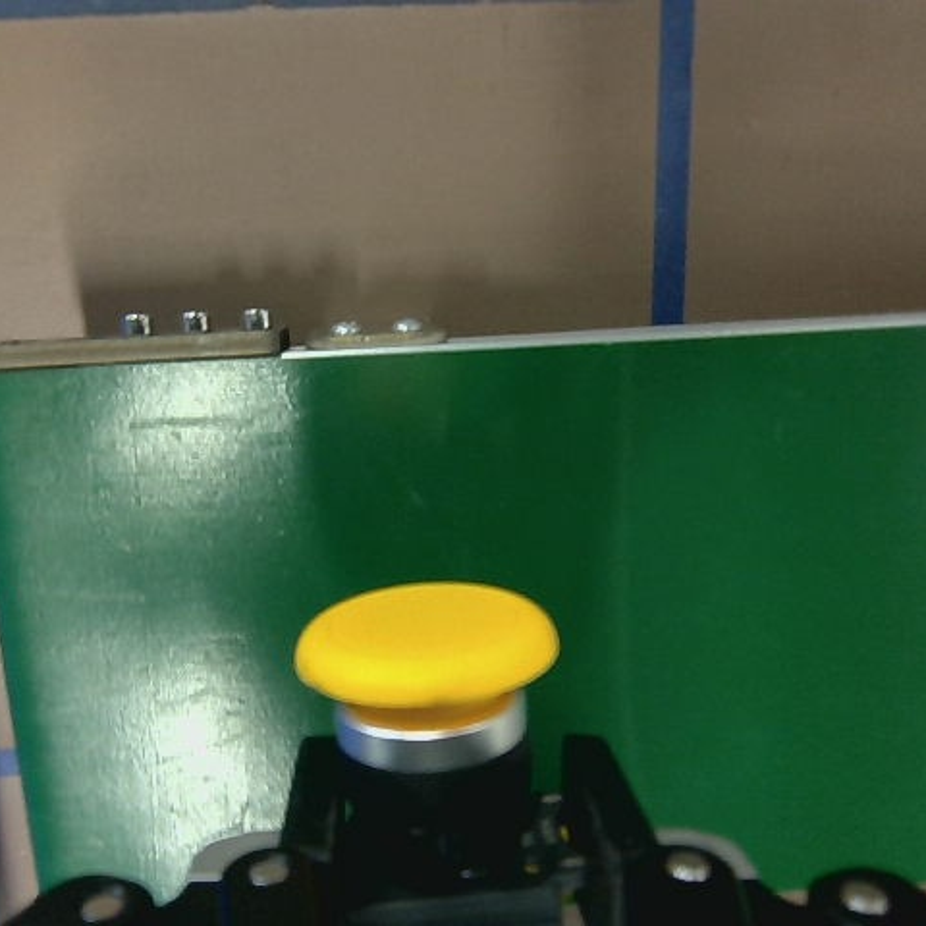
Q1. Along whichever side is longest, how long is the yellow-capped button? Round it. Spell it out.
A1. four centimetres

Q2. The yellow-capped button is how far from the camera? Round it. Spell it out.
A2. fourteen centimetres

